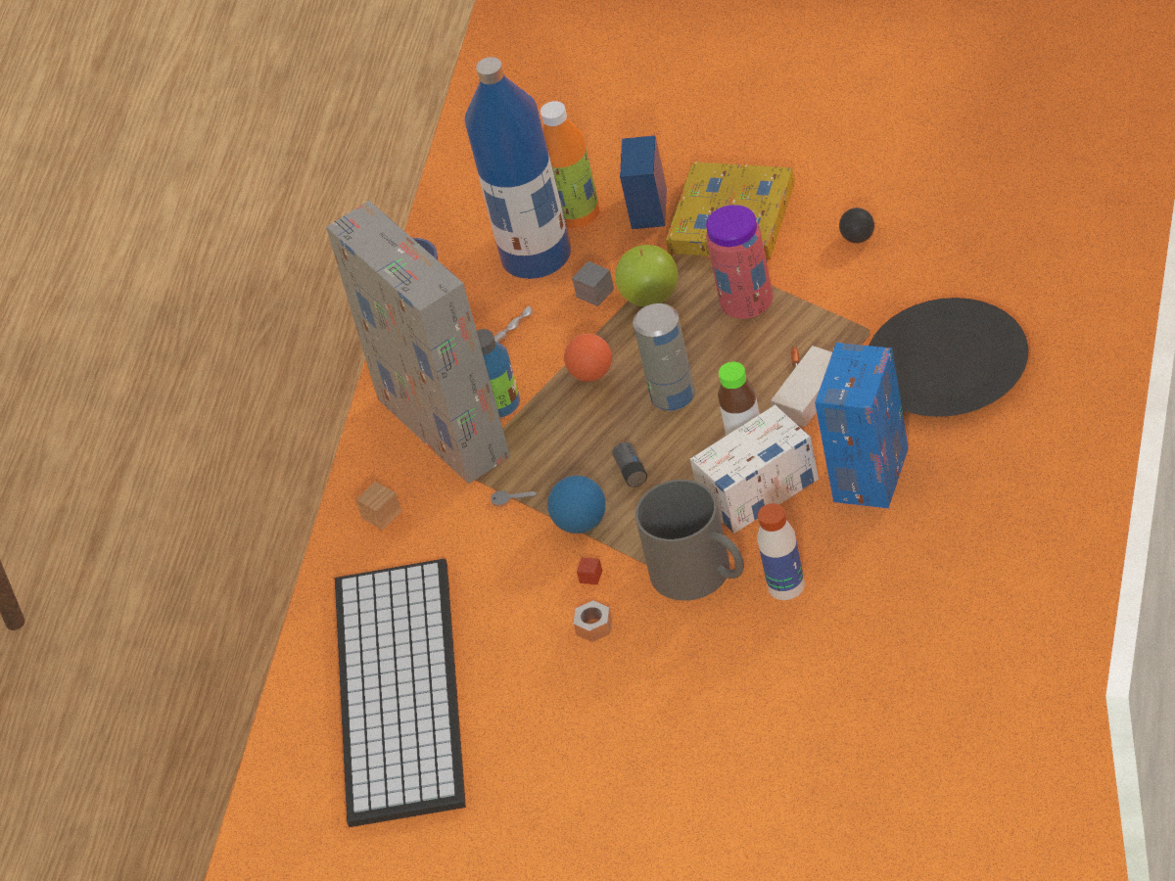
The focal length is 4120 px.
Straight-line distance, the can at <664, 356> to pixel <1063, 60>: 0.73 meters.
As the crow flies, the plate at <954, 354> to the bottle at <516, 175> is 0.56 meters.
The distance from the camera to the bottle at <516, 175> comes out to 4.89 meters.
